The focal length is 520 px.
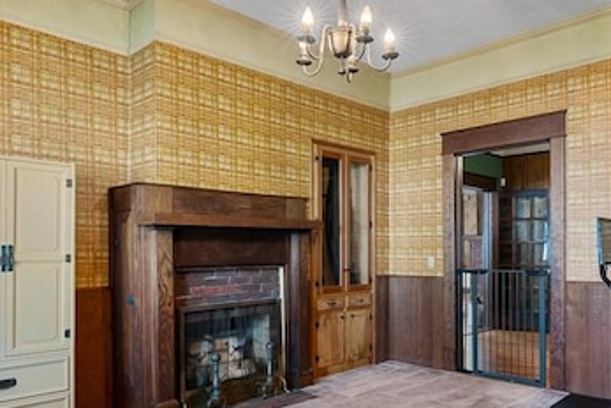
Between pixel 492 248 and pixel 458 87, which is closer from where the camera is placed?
pixel 458 87

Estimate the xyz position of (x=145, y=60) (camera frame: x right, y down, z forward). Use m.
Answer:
(-1.29, -1.14, 4.50)

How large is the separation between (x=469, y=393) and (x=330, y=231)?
2.21 meters

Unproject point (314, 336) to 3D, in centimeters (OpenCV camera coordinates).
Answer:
(10, 139, 530)

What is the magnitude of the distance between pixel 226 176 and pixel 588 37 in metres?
3.55

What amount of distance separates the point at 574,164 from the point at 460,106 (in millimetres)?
1426

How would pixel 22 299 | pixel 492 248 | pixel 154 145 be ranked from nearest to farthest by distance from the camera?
1. pixel 22 299
2. pixel 154 145
3. pixel 492 248

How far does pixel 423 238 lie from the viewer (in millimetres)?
5935

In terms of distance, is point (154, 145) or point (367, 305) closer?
point (154, 145)

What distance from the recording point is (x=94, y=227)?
4.36m

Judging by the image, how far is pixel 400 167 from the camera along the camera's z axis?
20.6ft

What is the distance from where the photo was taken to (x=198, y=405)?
4190mm

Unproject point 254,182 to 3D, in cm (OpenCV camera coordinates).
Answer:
(-47, -19, 497)

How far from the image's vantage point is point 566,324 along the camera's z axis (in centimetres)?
466

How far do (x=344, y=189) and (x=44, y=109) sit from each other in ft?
9.74

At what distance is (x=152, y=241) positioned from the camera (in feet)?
13.4

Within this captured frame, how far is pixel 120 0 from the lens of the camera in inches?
184

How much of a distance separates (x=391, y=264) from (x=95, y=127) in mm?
3521

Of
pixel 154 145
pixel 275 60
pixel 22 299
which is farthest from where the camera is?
pixel 275 60

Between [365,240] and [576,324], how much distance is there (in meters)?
2.42

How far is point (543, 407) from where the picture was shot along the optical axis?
4127 mm

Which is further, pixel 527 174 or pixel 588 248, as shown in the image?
pixel 527 174

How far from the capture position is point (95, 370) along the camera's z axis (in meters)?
4.24
